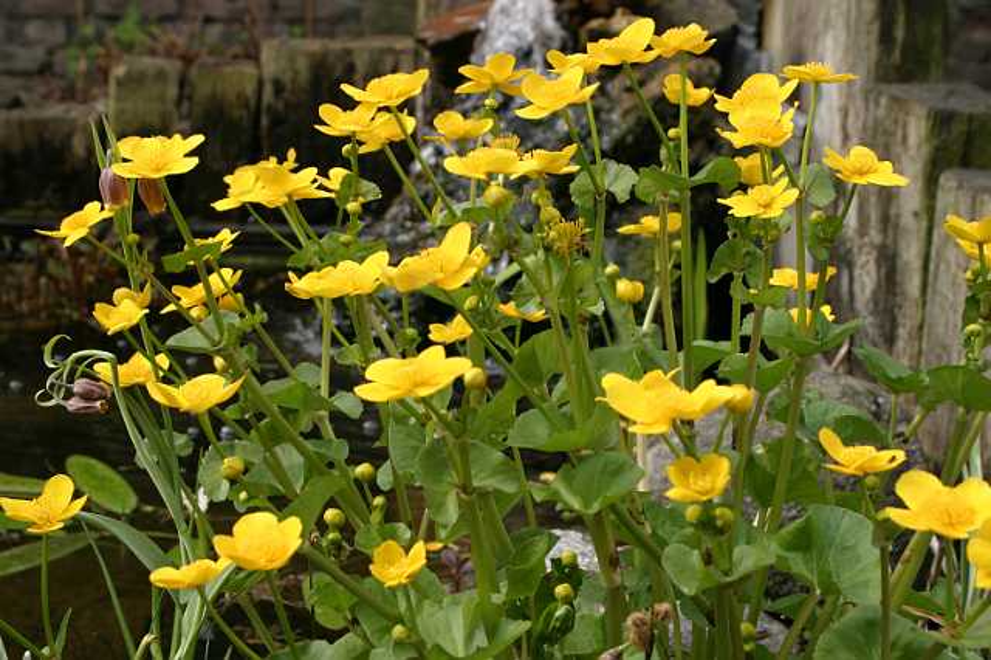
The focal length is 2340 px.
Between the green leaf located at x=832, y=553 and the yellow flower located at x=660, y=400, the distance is 0.13 m.
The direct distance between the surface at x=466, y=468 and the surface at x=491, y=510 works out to 0.07 m.
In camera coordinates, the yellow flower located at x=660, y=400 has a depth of 0.87 m.
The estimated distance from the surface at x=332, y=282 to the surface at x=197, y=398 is 0.07 m.
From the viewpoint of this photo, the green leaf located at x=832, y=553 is 0.94 m away.
